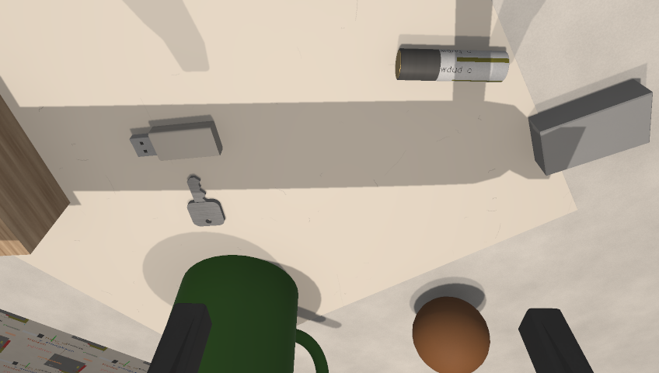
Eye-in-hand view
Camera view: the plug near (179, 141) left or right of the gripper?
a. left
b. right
a
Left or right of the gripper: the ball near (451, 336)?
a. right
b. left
a
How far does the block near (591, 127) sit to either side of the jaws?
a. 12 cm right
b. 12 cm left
a
